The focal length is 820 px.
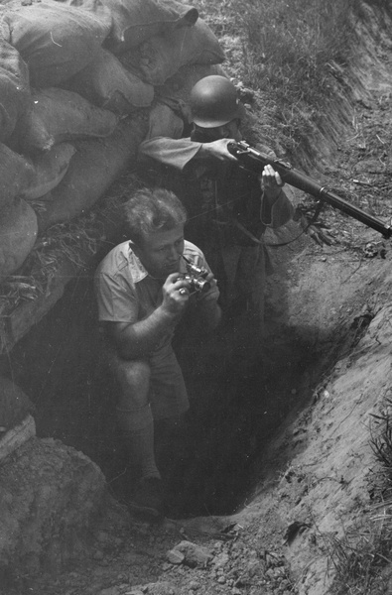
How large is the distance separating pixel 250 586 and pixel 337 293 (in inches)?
95.0

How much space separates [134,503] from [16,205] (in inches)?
65.4

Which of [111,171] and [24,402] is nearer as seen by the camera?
[24,402]

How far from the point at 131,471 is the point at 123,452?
206 mm

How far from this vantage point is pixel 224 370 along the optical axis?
18.1 feet

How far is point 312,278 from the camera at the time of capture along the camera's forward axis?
225 inches

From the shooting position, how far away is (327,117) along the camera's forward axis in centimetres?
688

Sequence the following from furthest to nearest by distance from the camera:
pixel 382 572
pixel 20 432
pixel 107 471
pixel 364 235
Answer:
pixel 364 235 → pixel 107 471 → pixel 20 432 → pixel 382 572

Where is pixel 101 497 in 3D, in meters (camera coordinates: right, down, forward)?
(-0.49, 1.03, 4.25)

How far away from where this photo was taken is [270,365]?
17.9ft

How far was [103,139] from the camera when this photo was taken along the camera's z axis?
16.4ft

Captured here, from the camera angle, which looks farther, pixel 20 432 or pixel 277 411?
pixel 277 411

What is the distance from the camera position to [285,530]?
3740 millimetres

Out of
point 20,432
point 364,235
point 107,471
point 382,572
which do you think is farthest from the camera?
point 364,235

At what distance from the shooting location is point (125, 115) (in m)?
5.16

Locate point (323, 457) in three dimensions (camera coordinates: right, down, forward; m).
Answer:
(0.62, 0.78, 4.00)

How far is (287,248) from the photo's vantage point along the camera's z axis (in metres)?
6.05

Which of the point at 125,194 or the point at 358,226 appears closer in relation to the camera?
the point at 125,194

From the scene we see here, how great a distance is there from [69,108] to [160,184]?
823mm

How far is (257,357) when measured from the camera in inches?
217

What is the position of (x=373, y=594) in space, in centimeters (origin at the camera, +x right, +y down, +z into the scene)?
(63, 106, 293)

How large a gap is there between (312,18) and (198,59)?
2061mm

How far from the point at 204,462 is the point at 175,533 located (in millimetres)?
1066
